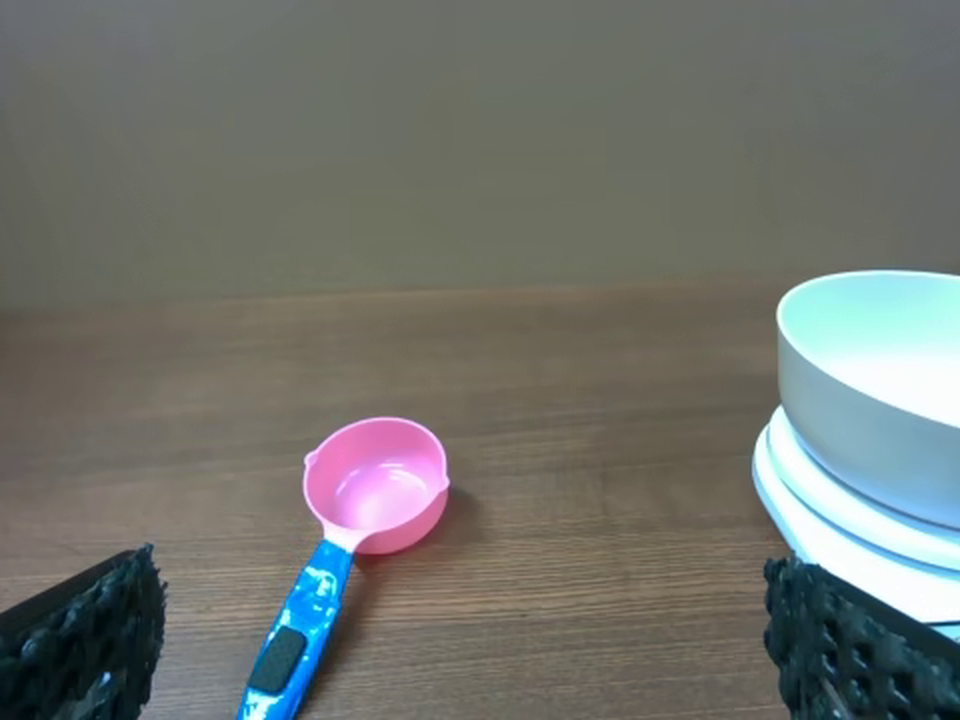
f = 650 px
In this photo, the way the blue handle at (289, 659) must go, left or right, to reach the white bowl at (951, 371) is right.
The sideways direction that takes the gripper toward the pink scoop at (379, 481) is left.
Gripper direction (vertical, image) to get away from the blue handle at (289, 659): up.
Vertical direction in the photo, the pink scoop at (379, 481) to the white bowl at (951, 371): up.
